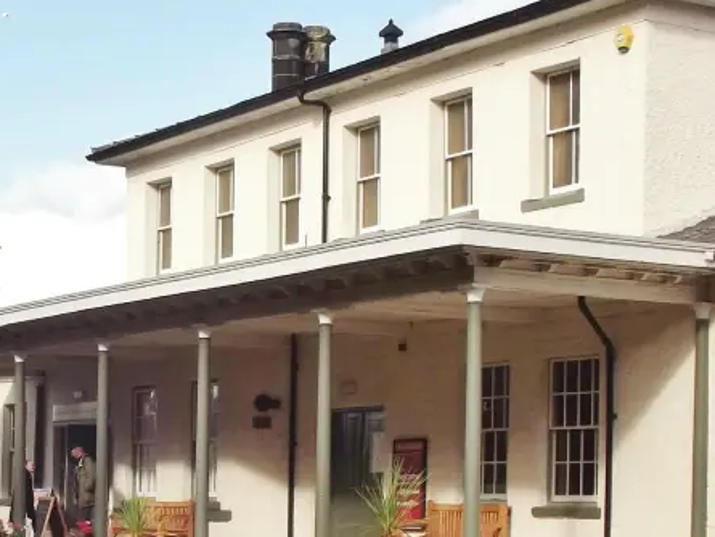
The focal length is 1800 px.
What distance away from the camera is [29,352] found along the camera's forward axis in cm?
2774

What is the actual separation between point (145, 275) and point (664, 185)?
1165cm

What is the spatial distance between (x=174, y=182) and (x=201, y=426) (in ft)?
25.7

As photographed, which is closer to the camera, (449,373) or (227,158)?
(449,373)

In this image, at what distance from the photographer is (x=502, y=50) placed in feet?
73.6

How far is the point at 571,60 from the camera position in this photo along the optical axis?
2154 centimetres

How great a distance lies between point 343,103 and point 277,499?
5833 mm

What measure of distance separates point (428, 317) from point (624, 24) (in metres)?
4.27

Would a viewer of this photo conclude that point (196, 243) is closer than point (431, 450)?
No

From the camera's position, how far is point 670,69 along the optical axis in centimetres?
2079

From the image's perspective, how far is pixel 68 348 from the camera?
88.8ft

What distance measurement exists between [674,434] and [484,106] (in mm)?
5075

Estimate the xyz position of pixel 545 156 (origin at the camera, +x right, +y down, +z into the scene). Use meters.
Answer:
(2.26, -1.35, 22.06)

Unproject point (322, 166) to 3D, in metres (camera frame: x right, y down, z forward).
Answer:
(-0.51, -1.46, 25.78)

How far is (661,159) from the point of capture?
2066cm

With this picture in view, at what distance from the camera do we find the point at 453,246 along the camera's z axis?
18.0 meters

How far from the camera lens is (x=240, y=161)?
27.7 metres

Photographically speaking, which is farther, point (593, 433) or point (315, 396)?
point (315, 396)

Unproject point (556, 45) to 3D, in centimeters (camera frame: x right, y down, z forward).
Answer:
(236, -264, 2171)

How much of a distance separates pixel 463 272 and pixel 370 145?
700cm

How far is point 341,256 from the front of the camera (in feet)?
65.2
